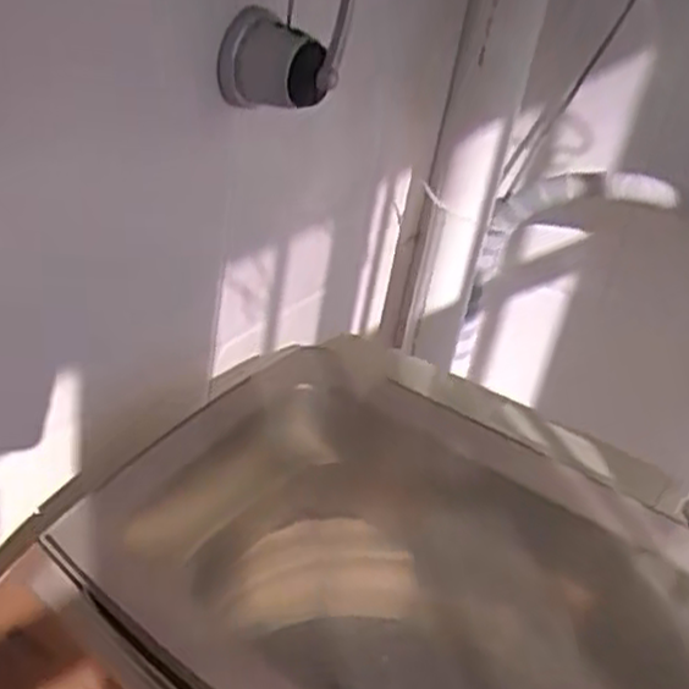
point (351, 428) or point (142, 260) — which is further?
point (142, 260)

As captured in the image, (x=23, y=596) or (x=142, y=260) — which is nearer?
(x=23, y=596)

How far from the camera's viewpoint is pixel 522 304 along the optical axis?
1289 millimetres

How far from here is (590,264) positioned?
1227 millimetres

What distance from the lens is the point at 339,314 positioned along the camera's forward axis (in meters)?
1.200

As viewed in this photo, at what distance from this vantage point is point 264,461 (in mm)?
830

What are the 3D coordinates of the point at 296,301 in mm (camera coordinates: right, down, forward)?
(-57, -51, 1084)

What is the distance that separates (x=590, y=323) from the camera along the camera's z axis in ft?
4.200

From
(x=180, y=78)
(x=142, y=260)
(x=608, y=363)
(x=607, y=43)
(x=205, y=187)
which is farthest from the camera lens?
(x=608, y=363)

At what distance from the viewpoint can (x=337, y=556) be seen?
894mm

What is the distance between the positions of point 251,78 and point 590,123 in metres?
0.529

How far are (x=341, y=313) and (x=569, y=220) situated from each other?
1.021ft

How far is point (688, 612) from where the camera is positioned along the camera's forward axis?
72.9cm

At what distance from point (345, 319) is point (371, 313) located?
79mm

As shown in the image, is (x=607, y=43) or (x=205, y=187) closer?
(x=205, y=187)

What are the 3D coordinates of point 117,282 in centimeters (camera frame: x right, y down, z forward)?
(-23.9, -6.5, 97.2)

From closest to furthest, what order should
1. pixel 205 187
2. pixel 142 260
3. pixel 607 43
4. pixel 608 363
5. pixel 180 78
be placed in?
1. pixel 180 78
2. pixel 205 187
3. pixel 142 260
4. pixel 607 43
5. pixel 608 363

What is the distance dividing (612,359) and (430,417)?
0.554m

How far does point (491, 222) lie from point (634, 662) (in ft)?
1.860

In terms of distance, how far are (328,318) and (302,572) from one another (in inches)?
15.81

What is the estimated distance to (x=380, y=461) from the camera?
85.1cm

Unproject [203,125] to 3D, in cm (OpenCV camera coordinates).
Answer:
(-12.3, -19.1, 80.8)

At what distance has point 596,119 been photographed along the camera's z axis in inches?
45.10
